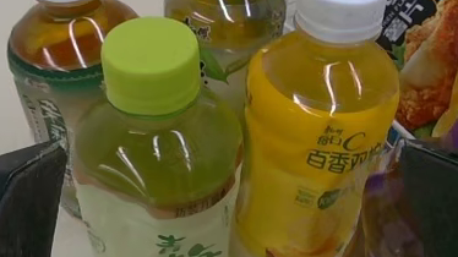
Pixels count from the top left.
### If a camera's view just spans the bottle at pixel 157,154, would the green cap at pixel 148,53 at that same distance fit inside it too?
Yes.

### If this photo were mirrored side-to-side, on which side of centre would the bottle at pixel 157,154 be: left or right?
Right.

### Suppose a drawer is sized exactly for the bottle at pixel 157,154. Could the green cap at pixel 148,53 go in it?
Yes.

